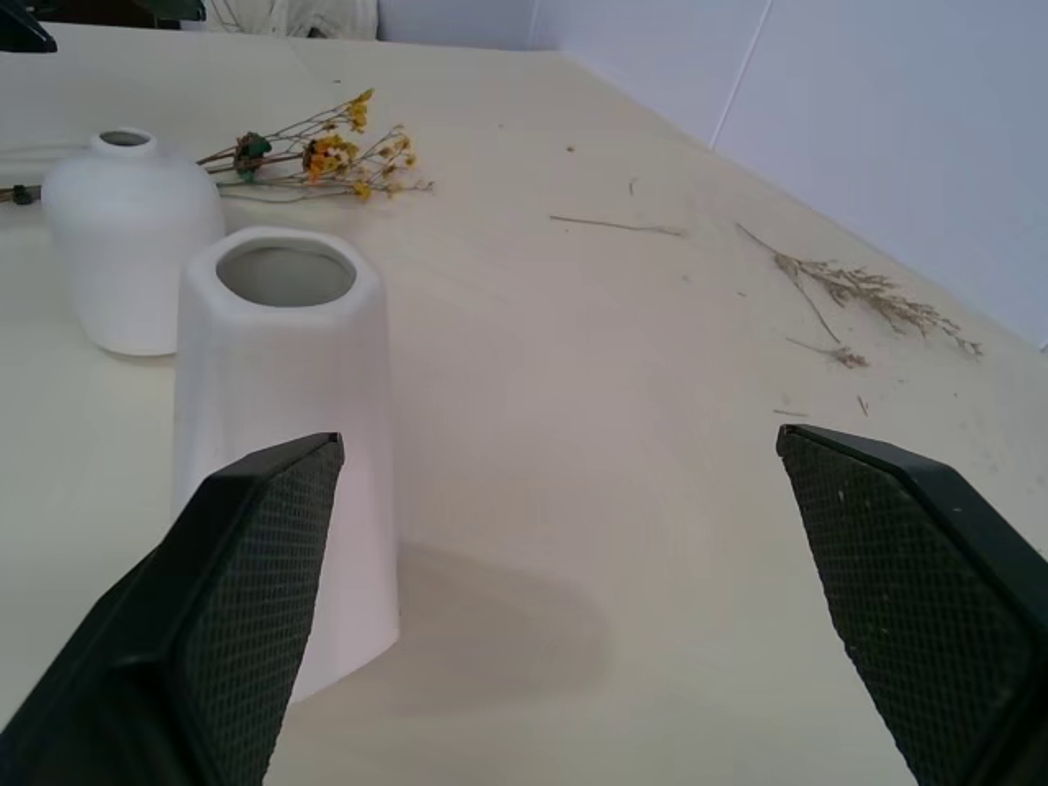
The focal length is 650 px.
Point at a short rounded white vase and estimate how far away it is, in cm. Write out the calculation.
Location: (133, 212)
Edge pixels: (63, 267), (222, 214)
Span in the image = sqrt((222 - 63)**2 + (267 - 214)**2) = 168 px
Actual span ~ 7.3 cm
Depth = focal length * actual span / span in the image = 650 * 7.3 / 168 = 28.2 cm
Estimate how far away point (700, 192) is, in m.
0.647
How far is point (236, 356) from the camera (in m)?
0.151
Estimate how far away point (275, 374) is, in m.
0.154
